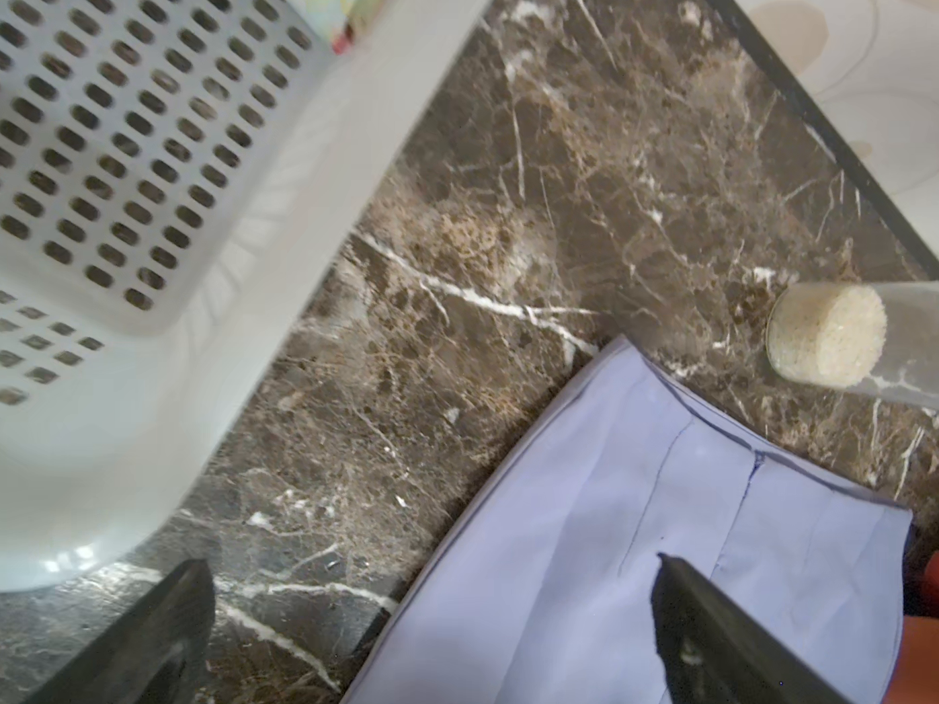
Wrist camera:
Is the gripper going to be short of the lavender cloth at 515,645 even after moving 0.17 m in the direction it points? No
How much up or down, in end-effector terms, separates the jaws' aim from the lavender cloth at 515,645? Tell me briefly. Roughly 0.190 m down.
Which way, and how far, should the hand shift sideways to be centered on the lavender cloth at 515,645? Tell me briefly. About 0.050 m to the right.
